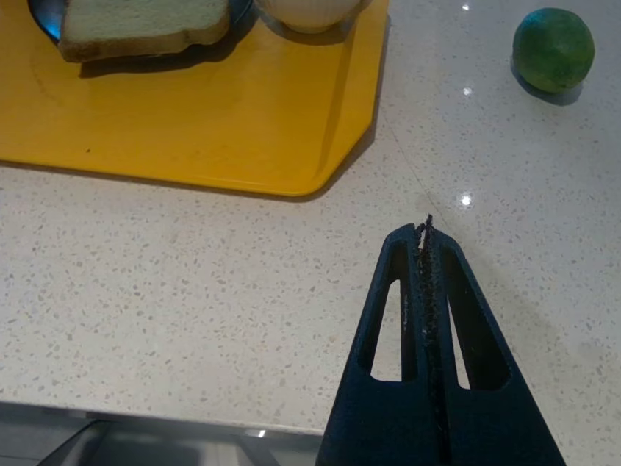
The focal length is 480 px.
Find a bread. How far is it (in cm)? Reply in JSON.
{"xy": [111, 28], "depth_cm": 38.3}
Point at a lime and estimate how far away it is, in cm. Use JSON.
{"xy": [552, 48], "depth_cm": 39.4}
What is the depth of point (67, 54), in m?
0.382
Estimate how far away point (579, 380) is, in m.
0.315
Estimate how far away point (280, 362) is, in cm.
30.6
